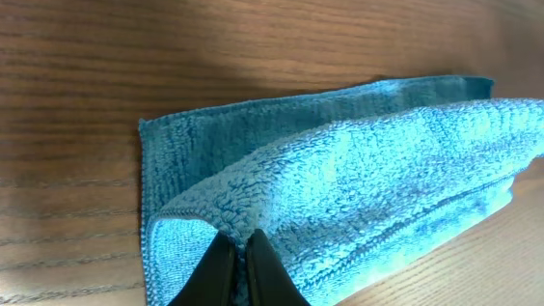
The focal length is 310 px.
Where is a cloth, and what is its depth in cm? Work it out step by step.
Position in the image: (367, 169)
Edge pixels: (329, 92), (358, 289)
Apparent size = sqrt((358 - 329)^2 + (289 - 92)^2) = 199 px
Physical size: about 12.0 cm
Distance from the camera = focal length * physical size / apparent size = 310 * 12.0 / 199 = 18.7 cm
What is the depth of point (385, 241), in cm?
19.7
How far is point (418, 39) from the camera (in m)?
0.248
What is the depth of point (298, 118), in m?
0.181
